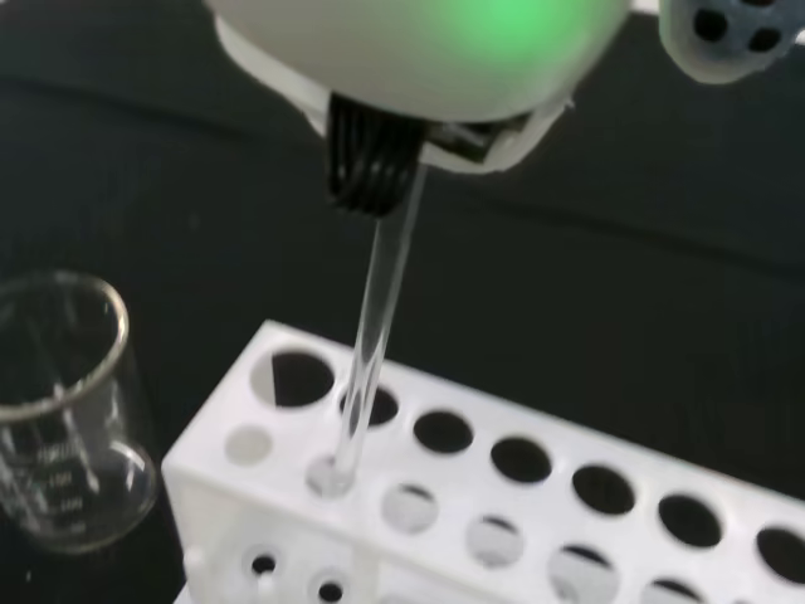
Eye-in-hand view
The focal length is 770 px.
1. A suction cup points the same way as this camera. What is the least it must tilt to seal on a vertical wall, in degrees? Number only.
45
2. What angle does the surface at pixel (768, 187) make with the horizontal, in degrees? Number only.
0
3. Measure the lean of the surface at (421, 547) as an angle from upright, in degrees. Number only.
86
